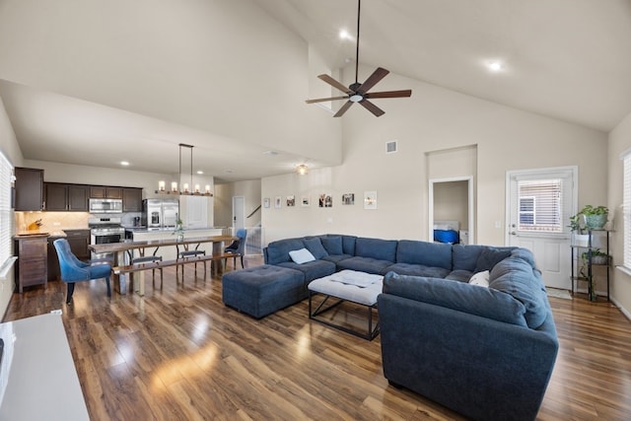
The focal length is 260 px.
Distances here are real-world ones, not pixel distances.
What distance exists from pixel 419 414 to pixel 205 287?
4131 millimetres

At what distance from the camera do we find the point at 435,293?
193cm

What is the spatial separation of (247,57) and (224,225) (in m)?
8.72

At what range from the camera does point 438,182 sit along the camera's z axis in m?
6.54

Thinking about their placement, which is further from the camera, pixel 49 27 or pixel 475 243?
pixel 475 243

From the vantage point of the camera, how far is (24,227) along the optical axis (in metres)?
5.60

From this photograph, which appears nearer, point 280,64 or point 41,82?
point 41,82

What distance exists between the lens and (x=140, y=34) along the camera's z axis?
3.46 meters

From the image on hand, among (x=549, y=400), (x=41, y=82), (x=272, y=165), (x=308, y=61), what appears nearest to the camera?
(x=549, y=400)

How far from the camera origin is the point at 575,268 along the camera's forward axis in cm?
451

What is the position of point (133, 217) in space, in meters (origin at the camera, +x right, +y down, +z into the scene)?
(-5.65, 0.21, 8.09)

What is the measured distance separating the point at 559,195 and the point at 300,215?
20.6 ft

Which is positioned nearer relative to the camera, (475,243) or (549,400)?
(549,400)

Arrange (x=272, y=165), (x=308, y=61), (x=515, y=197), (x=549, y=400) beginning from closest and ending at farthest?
(x=549, y=400) < (x=515, y=197) < (x=308, y=61) < (x=272, y=165)

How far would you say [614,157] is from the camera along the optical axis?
3.92 meters

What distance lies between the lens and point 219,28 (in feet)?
14.4

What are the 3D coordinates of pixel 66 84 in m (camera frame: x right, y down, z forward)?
(-2.78, -1.41, 2.90)

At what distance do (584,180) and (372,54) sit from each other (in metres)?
4.51

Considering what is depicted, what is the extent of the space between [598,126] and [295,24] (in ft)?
18.9

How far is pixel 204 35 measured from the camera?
13.8ft

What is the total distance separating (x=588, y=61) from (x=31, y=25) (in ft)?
18.7

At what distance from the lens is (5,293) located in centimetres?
368

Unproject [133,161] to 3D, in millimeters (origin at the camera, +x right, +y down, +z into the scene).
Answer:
(-4501, -1220, 6438)
